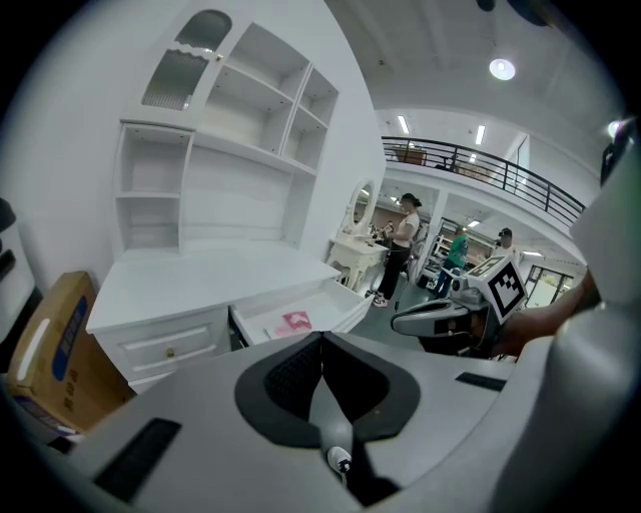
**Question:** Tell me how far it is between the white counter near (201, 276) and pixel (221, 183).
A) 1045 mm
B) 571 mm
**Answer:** B

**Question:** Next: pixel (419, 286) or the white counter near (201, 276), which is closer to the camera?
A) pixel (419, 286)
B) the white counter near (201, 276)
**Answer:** B

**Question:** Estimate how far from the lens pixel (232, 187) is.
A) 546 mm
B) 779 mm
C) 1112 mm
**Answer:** B

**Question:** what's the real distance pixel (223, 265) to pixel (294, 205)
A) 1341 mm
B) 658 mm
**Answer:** B

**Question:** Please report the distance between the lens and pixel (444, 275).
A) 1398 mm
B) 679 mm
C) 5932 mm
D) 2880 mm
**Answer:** D

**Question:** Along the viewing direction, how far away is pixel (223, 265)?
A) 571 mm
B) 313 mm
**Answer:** A

